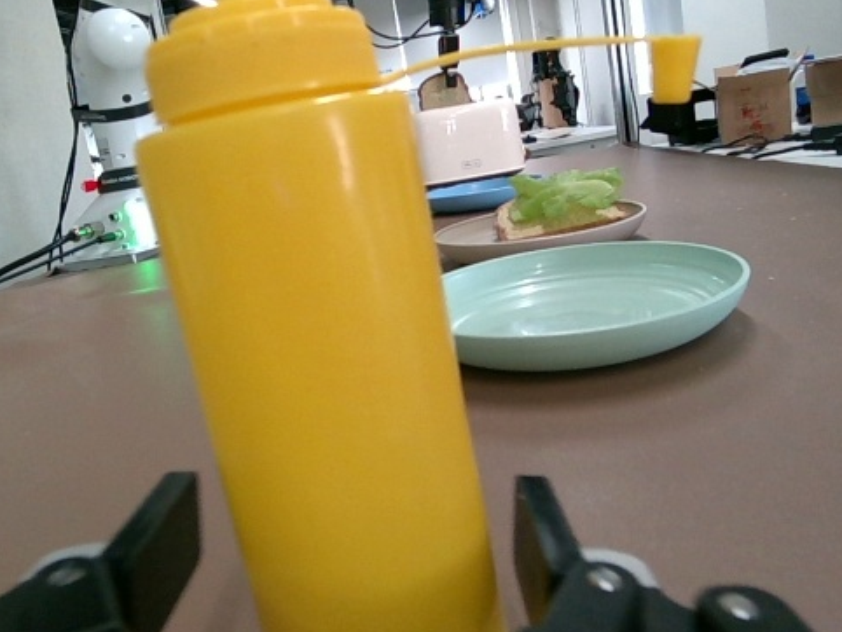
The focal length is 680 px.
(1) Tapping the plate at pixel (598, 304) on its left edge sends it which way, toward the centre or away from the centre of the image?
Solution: Away from the centre.
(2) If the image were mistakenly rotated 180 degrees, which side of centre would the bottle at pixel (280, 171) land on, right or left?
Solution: Right.
